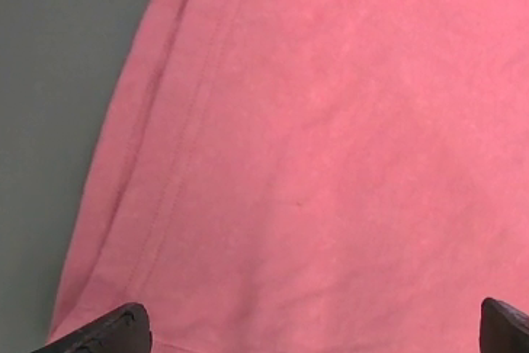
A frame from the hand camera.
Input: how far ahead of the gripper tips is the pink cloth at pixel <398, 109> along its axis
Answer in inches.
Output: Around 5.5 inches forward.
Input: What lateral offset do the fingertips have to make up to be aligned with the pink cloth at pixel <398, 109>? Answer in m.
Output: That's 0.040 meters right.
